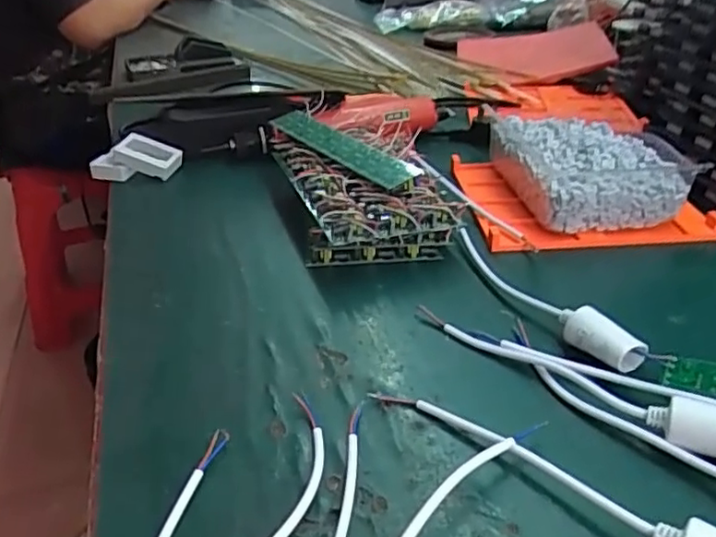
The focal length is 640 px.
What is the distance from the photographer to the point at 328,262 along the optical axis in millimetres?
514

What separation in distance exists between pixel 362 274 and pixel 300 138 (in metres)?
0.170

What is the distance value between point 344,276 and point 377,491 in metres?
0.212

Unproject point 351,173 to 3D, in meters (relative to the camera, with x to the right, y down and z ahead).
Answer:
(-0.006, -0.080, 0.544)

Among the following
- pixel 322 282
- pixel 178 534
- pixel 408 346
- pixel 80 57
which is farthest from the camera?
pixel 80 57

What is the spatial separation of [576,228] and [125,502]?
386mm

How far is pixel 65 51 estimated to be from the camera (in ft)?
4.423

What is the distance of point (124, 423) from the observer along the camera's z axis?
37.4 cm

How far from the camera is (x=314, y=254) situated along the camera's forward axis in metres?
0.509

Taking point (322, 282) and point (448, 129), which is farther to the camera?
point (448, 129)

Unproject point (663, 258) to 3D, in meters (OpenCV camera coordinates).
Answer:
(0.240, -0.008, 0.515)

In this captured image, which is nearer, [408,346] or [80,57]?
[408,346]

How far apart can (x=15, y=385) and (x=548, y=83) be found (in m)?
1.434

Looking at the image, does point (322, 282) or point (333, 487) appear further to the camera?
point (322, 282)

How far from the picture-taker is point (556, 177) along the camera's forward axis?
52.2cm

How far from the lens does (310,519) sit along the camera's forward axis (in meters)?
0.314

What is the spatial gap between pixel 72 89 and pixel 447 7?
2.760ft

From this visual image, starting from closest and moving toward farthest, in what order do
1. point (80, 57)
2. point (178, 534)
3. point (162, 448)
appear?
point (178, 534), point (162, 448), point (80, 57)

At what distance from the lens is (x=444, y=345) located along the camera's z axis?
42.5 cm

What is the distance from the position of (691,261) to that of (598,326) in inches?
6.51

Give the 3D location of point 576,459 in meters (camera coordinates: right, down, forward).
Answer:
(0.117, 0.103, 0.352)

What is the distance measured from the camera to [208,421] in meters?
0.372

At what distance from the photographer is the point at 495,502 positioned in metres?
0.326
